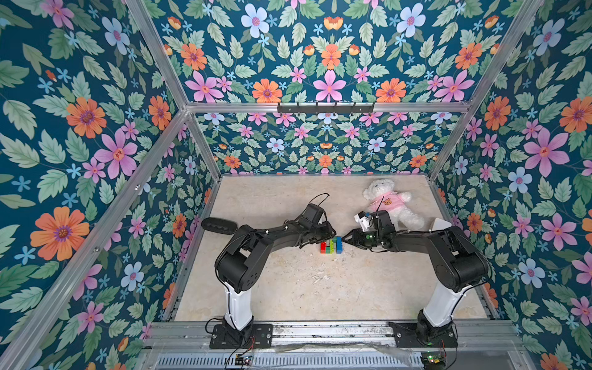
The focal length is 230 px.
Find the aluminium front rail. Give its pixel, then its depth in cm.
(166, 345), 73.9 cm
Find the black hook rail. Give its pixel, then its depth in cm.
(281, 109), 92.9 cm
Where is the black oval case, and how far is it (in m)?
(222, 226), 0.985 m
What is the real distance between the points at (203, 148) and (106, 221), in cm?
59.2
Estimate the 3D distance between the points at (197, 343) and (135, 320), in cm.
20.5
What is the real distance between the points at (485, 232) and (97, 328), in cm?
130.9
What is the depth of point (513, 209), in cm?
77.5
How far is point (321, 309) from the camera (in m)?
0.811
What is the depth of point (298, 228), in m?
0.708
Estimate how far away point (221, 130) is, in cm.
104.9
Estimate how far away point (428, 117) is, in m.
1.001
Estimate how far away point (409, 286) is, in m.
0.856
